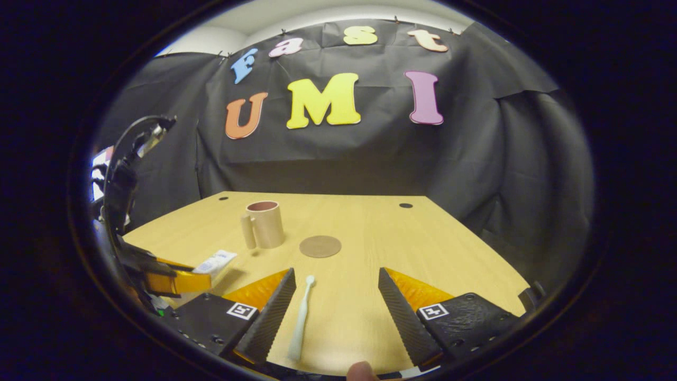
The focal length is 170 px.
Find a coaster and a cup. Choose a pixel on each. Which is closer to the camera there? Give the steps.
Coaster: at (318, 246), depth: about 39.0 cm
Cup: at (262, 220), depth: about 35.0 cm
Comparison: 35.0 < 39.0
Answer: cup
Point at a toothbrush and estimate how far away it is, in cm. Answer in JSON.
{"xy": [304, 305], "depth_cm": 20.2}
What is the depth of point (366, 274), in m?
0.29
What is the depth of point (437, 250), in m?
0.34
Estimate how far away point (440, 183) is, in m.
0.70
